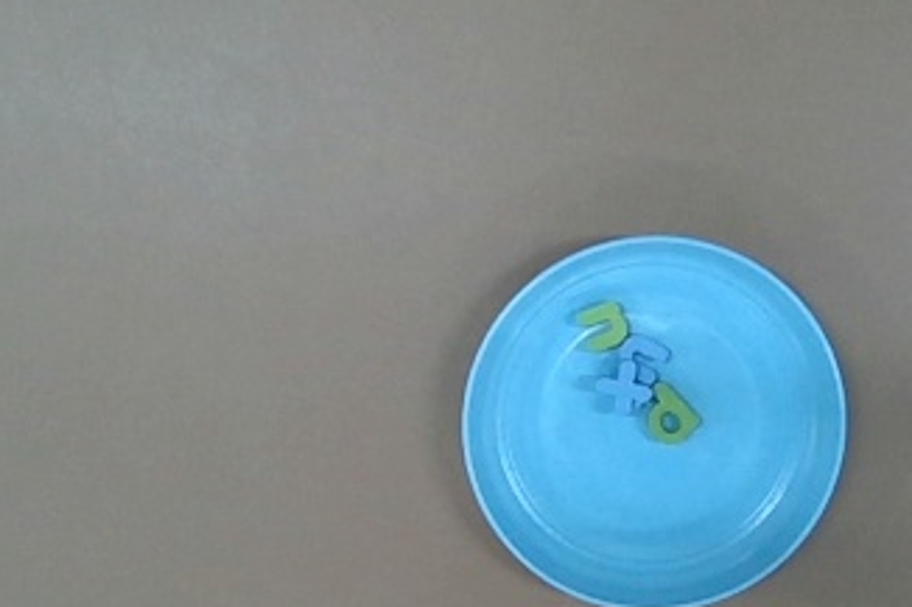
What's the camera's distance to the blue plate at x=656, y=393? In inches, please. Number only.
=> 22.7
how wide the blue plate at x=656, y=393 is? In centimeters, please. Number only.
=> 19.8
